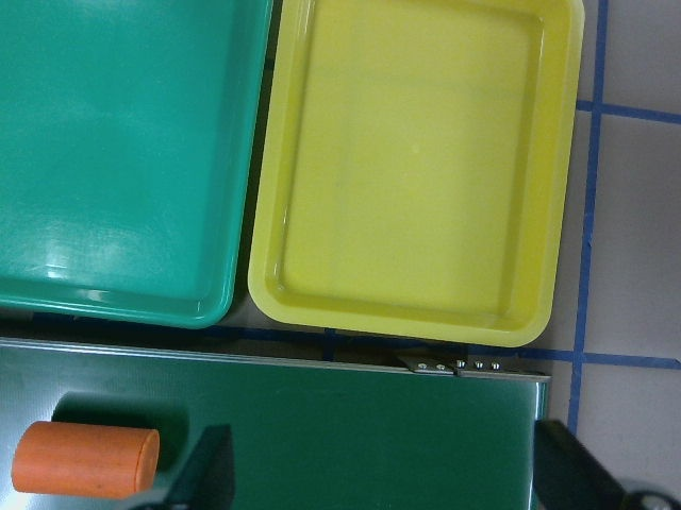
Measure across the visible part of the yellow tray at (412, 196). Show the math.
Physical size ~ 26.1 cm
Edge pixels: (266, 142), (565, 176)
Apparent size = sqrt((565 - 266)**2 + (176 - 142)**2) = 301 px
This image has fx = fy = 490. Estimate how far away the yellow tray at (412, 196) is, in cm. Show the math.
Depth = focal length * physical size / apparent size = 490 * 26.1 / 301 = 42.5 cm
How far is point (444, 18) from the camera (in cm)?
45.0
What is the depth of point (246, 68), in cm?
41.6
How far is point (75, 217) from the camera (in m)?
0.413
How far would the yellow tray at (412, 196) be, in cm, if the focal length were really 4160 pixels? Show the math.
Depth = focal length * physical size / apparent size = 4160 * 26.1 / 301 = 360.7 cm
